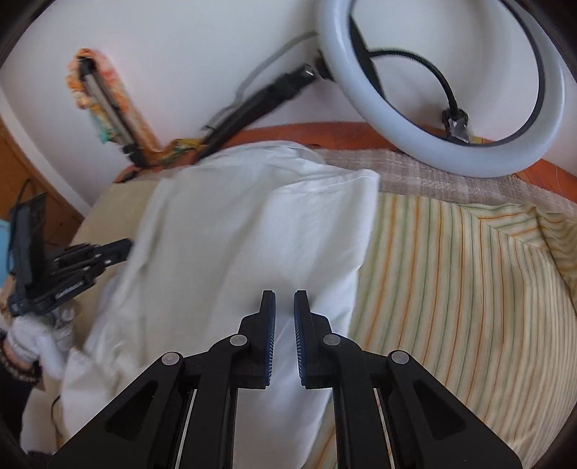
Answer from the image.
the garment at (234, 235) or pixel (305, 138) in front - The garment at (234, 235).
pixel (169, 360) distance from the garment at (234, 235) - 0.110 m.
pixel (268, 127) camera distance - 0.285 m.
